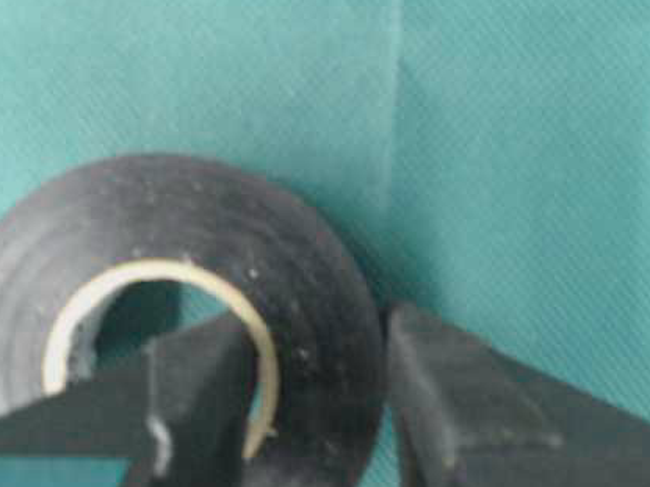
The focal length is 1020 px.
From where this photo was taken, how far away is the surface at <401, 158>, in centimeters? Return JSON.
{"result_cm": 17}
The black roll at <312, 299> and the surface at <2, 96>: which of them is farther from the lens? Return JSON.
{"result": "surface at <2, 96>"}
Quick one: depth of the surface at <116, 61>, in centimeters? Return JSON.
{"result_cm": 18}
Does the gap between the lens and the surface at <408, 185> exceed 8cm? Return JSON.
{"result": true}
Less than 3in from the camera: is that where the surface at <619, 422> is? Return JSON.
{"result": false}
